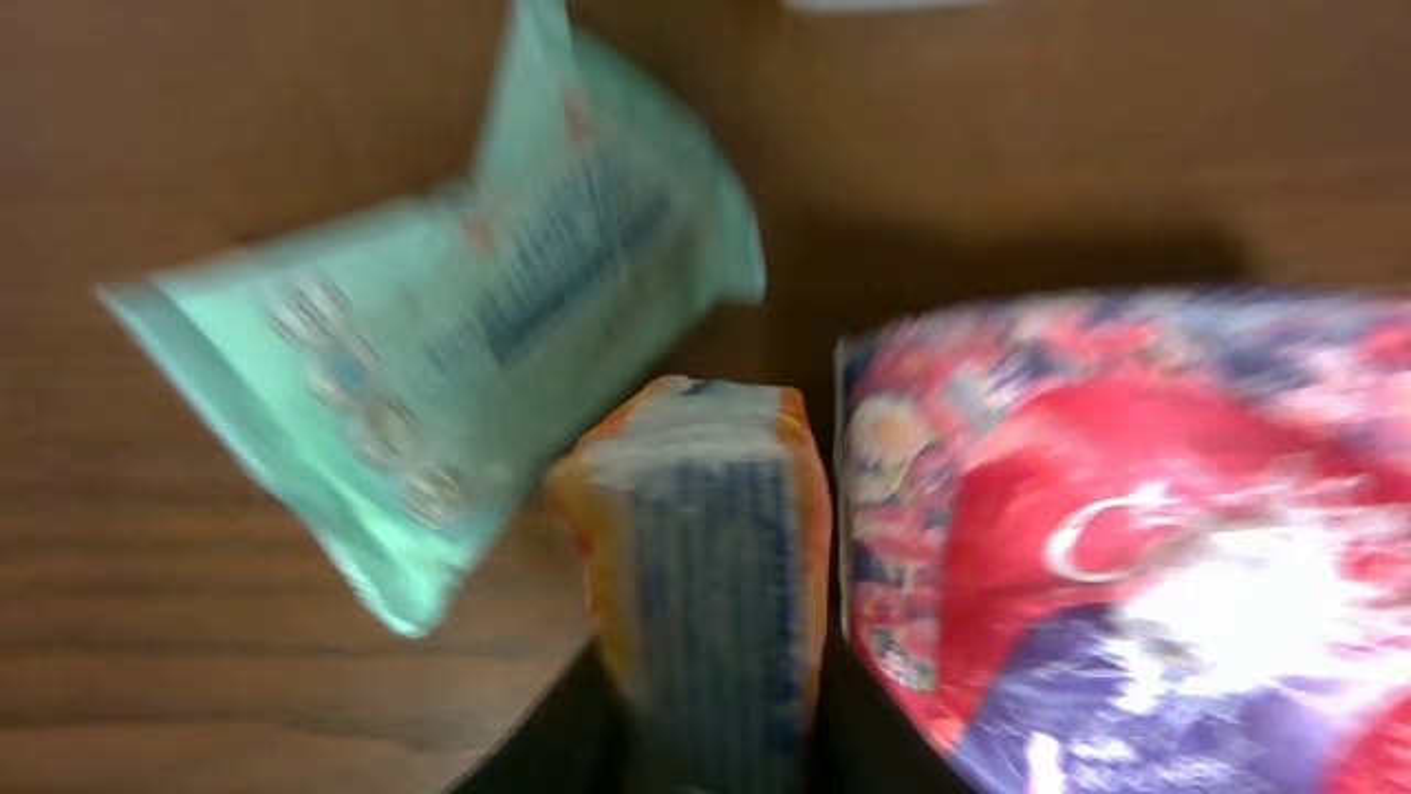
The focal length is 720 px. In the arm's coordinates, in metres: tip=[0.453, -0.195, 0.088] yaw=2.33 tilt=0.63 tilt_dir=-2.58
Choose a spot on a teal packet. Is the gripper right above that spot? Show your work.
Teal packet: at (442, 331)
Where the gripper would land: (703, 652)
Offset right in the picture ≈ -0.047 m
Offset up in the picture ≈ 0.054 m
Picture right, in the arm's axes = (cos(yaw), sin(yaw)) = (cos(2.33), sin(2.33)) = (-0.688, 0.725)
Picture up, in the arm's axes = (-sin(yaw), cos(yaw)) = (-0.725, -0.688)
Move = offset right × picture right + offset up × picture up = -0.047 × (-0.688, 0.725) + 0.054 × (-0.725, -0.688) = (-0.007, -0.071) m
Target = tip + move = (0.453, -0.195) + (-0.007, -0.071) = (0.446, -0.266) m
Distance to move = √((-0.007)² + (-0.071)²) = 0.071 m
Lined up (within 0.02 m)? 0.071 ≥ 0.02, so no
